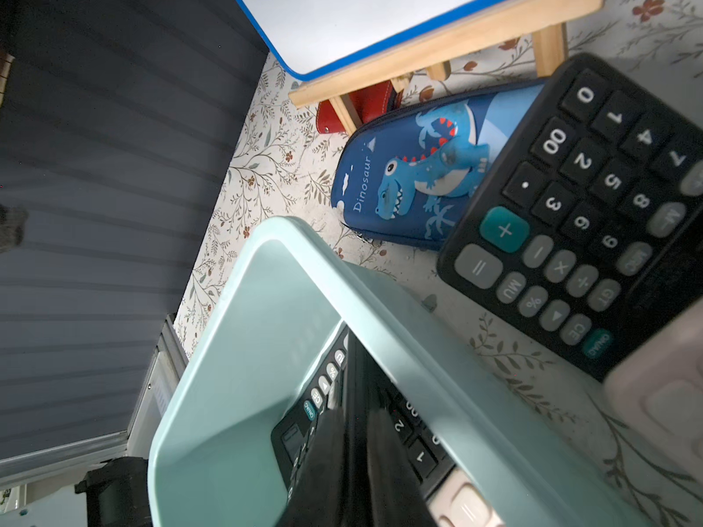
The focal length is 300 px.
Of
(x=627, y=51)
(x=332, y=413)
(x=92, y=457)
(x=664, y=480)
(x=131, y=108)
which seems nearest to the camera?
(x=332, y=413)

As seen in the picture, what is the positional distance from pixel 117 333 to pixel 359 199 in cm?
53.4

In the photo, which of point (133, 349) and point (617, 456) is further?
point (133, 349)

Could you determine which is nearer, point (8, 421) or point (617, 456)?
point (617, 456)

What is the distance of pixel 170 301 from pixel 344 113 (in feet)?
1.618

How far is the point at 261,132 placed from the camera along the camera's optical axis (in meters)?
0.456

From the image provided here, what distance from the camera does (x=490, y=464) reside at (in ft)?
0.268

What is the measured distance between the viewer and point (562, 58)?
16.9cm

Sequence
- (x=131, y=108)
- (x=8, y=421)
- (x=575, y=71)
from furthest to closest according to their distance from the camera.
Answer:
(x=8, y=421) > (x=131, y=108) > (x=575, y=71)

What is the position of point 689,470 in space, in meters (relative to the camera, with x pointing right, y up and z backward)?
(0.130, -0.074, -0.111)

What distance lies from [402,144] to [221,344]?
194 mm

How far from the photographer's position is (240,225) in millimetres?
458

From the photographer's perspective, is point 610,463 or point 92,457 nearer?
point 610,463

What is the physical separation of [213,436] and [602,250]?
0.934ft

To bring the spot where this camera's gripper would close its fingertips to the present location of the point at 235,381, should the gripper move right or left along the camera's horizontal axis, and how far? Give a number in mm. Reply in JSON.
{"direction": "left", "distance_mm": 86}

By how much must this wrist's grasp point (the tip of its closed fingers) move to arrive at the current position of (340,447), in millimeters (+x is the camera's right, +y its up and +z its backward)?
(-6, 5, 19)

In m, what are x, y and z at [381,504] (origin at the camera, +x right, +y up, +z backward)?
(0.006, -0.046, -0.061)

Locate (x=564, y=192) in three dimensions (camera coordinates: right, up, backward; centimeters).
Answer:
(10.5, 3.3, -14.2)

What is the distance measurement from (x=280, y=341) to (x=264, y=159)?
30.7 centimetres

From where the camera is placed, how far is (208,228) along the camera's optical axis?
0.522m

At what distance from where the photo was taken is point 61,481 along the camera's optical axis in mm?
578

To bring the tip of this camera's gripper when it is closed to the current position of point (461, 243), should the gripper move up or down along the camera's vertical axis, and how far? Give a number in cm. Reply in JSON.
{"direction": "up", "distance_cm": 5.9}

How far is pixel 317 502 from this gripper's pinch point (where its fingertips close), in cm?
3.7

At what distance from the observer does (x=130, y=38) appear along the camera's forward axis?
0.382m

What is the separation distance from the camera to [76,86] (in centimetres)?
37.2

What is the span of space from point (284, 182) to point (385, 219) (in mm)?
207

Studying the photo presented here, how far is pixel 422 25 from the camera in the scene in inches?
6.97
